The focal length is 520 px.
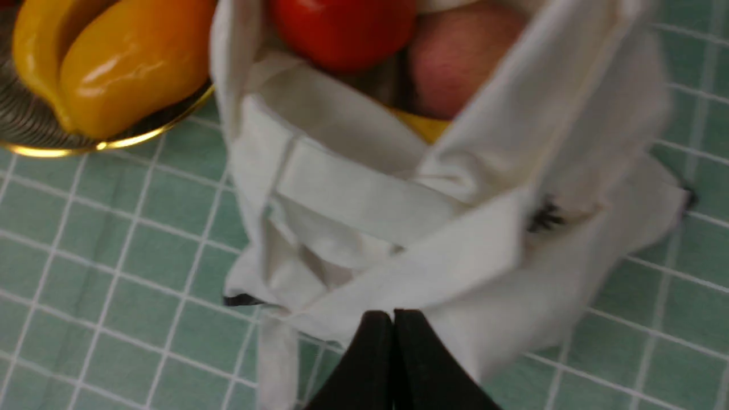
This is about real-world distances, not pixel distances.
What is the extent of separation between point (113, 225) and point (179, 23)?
0.467 feet

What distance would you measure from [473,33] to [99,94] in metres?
0.216

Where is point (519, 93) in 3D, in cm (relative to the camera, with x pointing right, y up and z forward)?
(5.6, 4.7, 20.0)

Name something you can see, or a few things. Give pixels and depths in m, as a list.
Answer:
- fruit (345, 25): 0.255 m
- bag (365, 227): 0.218 m

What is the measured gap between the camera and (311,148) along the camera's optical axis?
21.3 cm

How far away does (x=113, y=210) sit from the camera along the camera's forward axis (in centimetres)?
35.5

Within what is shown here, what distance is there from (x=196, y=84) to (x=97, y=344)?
18.3 centimetres

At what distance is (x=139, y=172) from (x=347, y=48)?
0.602 ft

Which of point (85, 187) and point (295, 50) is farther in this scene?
point (85, 187)

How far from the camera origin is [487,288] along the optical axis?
0.773 ft

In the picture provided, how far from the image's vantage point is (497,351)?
237 mm

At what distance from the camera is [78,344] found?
1.130ft

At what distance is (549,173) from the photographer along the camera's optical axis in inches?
8.38

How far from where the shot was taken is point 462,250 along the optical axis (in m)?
0.206

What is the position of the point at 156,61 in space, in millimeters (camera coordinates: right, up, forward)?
(-131, 92, 310)

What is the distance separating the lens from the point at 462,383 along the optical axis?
8.3cm

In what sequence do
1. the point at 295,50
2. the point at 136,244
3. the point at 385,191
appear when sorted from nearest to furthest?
the point at 385,191
the point at 295,50
the point at 136,244
